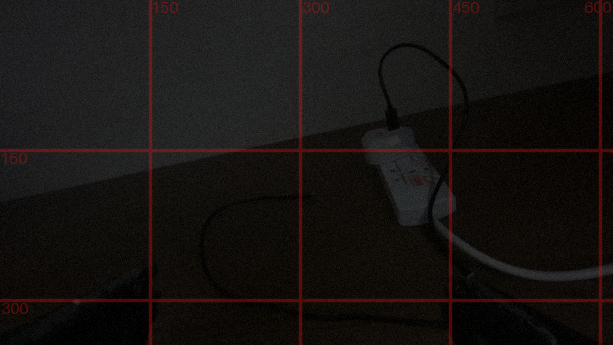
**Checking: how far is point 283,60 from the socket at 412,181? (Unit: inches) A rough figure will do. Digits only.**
13

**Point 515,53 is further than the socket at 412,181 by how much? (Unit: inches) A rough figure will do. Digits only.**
7

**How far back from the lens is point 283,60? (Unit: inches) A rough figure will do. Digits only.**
22

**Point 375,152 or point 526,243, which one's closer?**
point 526,243

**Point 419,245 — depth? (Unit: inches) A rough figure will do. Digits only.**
12

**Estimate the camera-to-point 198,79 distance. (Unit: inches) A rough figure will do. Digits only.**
22

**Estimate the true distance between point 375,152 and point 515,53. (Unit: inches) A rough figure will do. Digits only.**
14

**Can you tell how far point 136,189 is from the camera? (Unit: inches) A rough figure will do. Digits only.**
24

